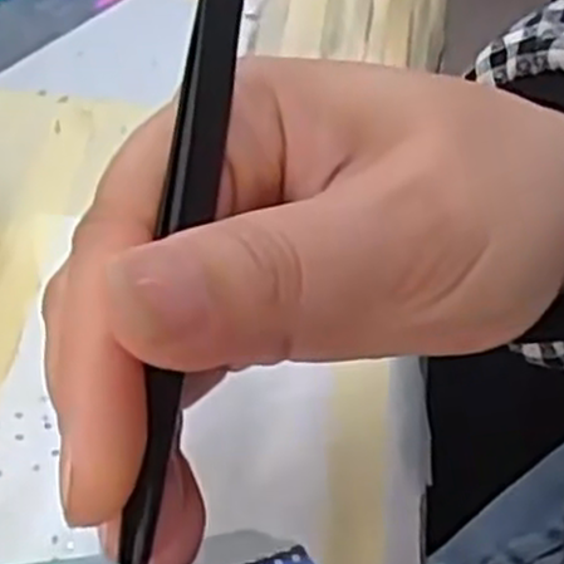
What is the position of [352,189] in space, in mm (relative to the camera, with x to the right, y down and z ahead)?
(12, -16, 154)

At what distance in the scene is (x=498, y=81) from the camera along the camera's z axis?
228mm

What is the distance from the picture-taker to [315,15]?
0.33 meters

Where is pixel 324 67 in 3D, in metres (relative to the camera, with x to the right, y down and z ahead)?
(0.008, -0.041, 0.175)

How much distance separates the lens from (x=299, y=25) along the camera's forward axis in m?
0.33

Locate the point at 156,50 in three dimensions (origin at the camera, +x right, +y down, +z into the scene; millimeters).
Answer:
(-45, -83, 328)

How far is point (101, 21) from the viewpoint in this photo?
33.6 cm

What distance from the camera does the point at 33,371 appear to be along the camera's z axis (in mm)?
250

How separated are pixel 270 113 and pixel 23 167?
15.1cm

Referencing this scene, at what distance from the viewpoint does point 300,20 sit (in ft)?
1.10

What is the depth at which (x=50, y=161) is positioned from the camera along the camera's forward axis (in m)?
0.30

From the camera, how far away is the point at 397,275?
0.15 metres

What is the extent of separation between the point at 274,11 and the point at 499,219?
0.669ft

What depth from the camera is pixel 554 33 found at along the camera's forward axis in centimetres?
22.1

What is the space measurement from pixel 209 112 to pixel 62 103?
0.16 metres

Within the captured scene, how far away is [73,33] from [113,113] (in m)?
0.05

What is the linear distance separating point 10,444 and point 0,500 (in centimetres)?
1.5
